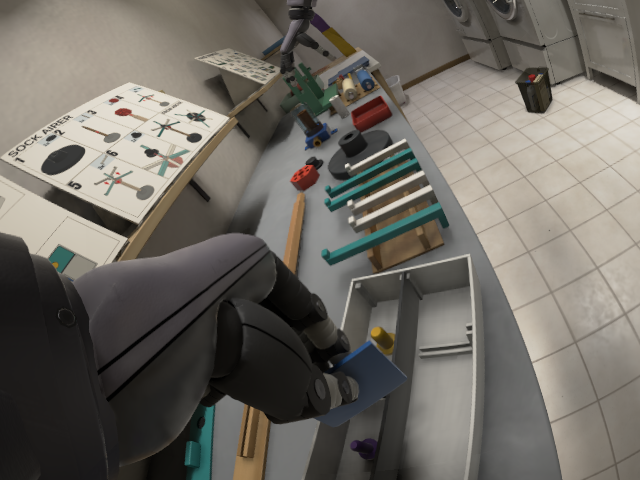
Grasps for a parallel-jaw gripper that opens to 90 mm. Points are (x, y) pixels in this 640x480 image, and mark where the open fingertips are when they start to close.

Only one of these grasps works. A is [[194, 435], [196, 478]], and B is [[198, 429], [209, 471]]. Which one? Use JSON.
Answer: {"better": "A", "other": "slips"}

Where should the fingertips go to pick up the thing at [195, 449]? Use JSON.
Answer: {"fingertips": [[192, 478], [198, 434]]}

